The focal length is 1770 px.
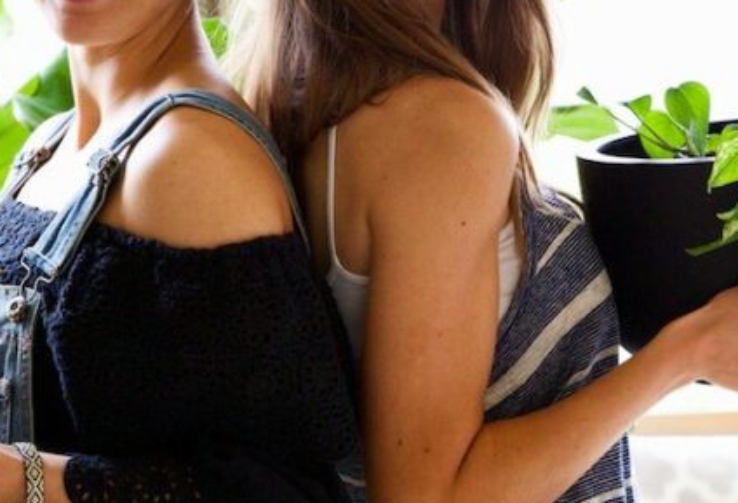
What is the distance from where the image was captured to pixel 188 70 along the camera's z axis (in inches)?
50.3

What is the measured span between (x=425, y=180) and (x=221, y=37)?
59cm

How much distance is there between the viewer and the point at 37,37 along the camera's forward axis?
276 centimetres

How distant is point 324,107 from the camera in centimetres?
132

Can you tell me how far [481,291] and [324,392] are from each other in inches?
6.2

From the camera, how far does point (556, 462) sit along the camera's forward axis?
4.24 ft

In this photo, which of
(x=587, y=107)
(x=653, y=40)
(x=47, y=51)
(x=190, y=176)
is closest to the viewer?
(x=190, y=176)

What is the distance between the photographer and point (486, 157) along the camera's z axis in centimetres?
128

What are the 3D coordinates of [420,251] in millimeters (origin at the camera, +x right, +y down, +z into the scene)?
(36, 0, 1263)

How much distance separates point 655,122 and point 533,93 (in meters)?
0.21

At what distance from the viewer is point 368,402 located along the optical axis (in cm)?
131

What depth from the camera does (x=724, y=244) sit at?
1.27 m

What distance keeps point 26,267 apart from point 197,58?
20cm

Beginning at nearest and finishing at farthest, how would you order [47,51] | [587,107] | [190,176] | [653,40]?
[190,176]
[587,107]
[47,51]
[653,40]

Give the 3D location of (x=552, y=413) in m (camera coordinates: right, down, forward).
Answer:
(0.13, 0.12, 1.31)

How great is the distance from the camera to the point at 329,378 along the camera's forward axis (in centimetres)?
120

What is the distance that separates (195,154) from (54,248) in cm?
12

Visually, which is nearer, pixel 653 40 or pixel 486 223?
pixel 486 223

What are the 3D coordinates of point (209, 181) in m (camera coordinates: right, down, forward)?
(-0.11, -0.05, 1.17)

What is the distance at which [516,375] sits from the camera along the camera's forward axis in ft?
4.42

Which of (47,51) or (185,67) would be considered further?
(47,51)

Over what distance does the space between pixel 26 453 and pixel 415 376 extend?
0.95 ft
